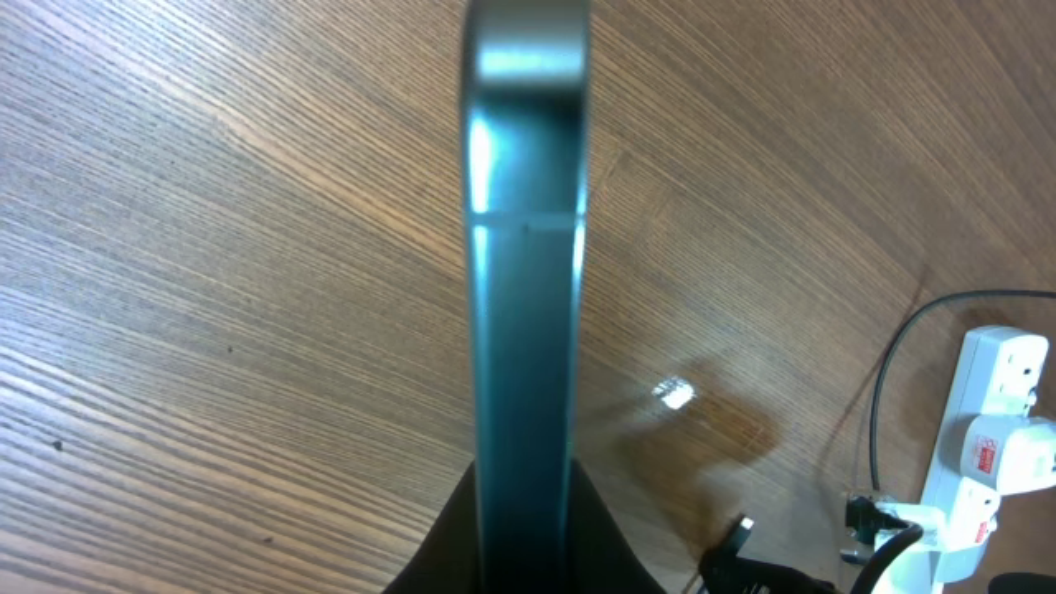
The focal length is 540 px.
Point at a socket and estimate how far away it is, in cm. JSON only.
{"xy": [990, 446], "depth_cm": 36.4}
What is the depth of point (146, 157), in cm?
22.3
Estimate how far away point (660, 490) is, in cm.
34.5
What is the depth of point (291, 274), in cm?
25.0
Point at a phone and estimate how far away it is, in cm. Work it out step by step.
Position in the image: (528, 297)
Endpoints: (471, 295), (580, 297)
Apparent size = sqrt((580 - 471)^2 + (297 - 295)^2) = 109 px
True size: about 1.1 cm
Depth = focal length * true size / apparent size = 540 * 1.1 / 109 = 5.4 cm
